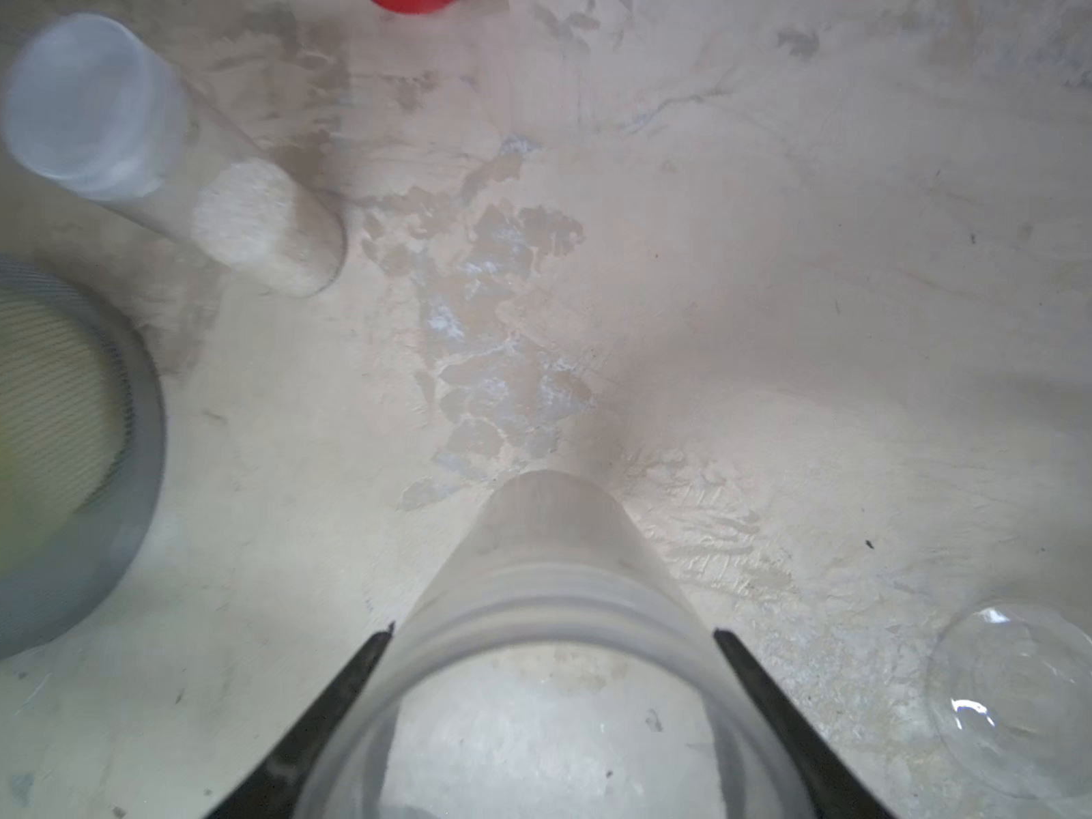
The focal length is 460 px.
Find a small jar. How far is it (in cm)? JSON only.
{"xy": [105, 121], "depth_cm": 15.5}
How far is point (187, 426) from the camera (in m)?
0.27
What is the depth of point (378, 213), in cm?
26.9
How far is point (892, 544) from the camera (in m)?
0.22
